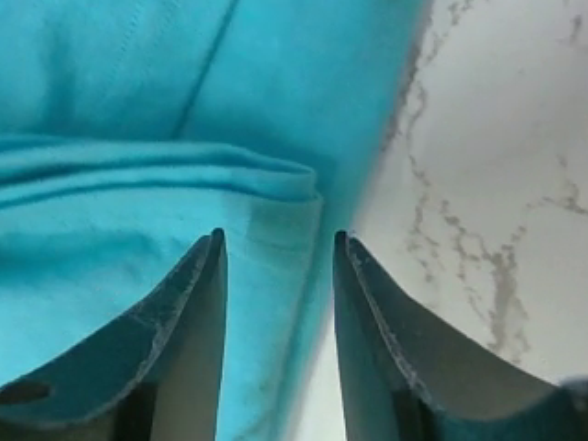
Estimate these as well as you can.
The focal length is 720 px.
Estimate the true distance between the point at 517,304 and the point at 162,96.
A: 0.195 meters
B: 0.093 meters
B
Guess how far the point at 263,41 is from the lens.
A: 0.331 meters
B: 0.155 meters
B
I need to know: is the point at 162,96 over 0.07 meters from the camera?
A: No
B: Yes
B
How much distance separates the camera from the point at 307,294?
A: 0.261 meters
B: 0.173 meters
B
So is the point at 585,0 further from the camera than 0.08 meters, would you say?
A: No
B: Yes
B
